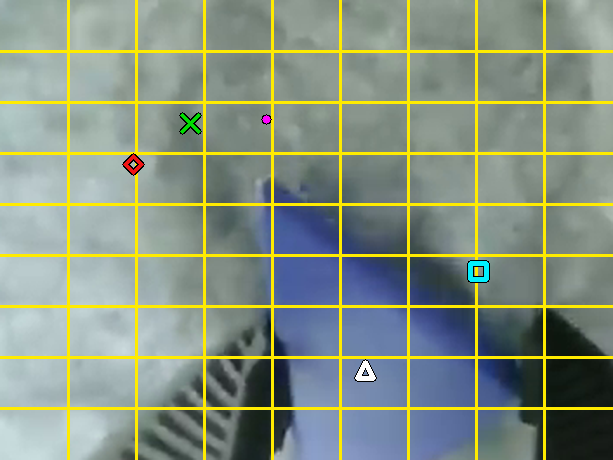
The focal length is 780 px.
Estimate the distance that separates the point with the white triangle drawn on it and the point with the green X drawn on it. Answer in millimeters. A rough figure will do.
Approximately 43 mm.
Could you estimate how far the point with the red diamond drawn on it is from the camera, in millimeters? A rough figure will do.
Approximately 107 mm.
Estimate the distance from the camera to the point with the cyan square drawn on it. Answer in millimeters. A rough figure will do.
Approximately 112 mm.
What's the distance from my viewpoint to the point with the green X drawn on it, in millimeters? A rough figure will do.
Approximately 104 mm.
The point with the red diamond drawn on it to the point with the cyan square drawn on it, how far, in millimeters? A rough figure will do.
Approximately 50 mm.
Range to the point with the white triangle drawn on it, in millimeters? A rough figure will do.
Approximately 114 mm.
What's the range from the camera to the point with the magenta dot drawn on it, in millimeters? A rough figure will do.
Approximately 103 mm.
